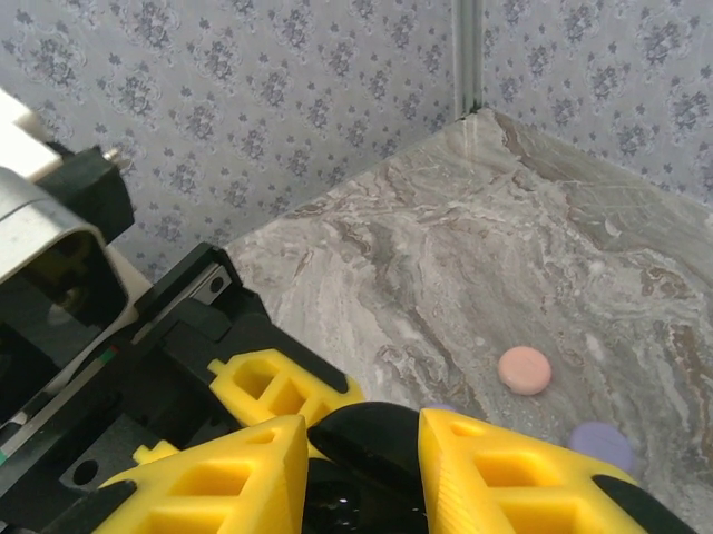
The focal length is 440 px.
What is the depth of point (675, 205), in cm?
55.1
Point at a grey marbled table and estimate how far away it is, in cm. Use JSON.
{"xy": [535, 256], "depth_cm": 53.9}
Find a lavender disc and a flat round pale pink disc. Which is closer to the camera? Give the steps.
Lavender disc: pixel (602, 446), depth ≈ 36.5 cm
Flat round pale pink disc: pixel (524, 369), depth ≈ 42.4 cm
Compare the depths: 36.5 < 42.4
Answer: lavender disc
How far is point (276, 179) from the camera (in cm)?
72.6
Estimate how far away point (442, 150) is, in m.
0.726
